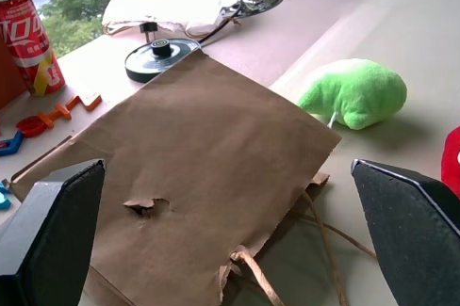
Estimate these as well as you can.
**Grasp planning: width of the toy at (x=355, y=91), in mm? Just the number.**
84

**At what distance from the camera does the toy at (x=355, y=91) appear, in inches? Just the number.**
12.9

